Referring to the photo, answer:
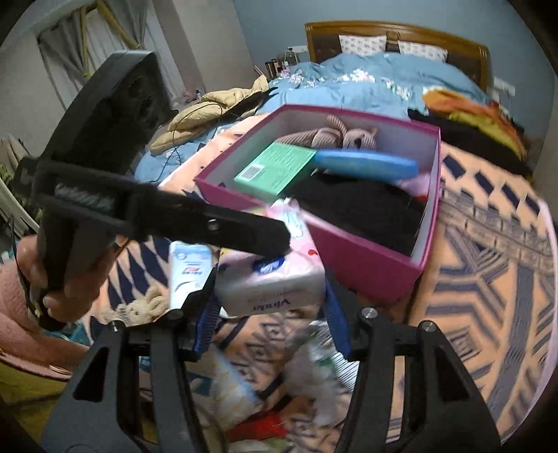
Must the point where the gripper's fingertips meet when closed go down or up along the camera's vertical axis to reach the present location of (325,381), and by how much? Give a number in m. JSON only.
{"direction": "down", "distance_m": 0.112}

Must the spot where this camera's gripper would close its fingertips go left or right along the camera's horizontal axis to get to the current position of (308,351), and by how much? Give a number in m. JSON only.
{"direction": "right", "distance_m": 0.035}

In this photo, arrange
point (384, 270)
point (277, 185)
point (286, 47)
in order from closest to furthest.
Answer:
1. point (384, 270)
2. point (277, 185)
3. point (286, 47)

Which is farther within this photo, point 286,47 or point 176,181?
point 286,47

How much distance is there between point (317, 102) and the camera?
757 mm

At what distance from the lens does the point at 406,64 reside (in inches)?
36.47

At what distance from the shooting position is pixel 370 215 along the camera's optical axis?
0.231 meters

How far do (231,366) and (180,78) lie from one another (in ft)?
9.087

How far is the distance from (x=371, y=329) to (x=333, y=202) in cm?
20.4

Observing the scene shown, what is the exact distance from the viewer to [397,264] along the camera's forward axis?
14.2 centimetres

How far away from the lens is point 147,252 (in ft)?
1.167

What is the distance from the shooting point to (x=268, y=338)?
0.724 feet

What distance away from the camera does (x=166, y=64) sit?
5.860 ft

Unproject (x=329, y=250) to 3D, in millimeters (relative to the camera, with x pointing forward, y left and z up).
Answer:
(194, -55, -30)

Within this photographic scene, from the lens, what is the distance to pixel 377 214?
0.230 metres

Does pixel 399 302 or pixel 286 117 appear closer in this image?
pixel 399 302

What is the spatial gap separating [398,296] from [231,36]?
112.59 inches

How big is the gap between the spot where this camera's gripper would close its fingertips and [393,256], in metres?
0.093

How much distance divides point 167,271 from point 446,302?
0.405 m

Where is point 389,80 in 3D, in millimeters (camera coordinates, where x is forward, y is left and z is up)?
(868, -654, 764)

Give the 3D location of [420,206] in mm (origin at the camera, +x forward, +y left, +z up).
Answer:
(221, -188, 16)

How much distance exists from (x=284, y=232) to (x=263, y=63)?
9.429 ft

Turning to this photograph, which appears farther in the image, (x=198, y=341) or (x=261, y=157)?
(x=261, y=157)

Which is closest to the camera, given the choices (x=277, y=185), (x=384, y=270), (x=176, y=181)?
(x=384, y=270)

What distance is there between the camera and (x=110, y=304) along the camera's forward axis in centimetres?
29.3

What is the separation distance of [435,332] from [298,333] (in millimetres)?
175

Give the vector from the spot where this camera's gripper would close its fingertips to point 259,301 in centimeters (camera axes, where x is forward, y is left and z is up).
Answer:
(-3.5, 0.6, -0.2)
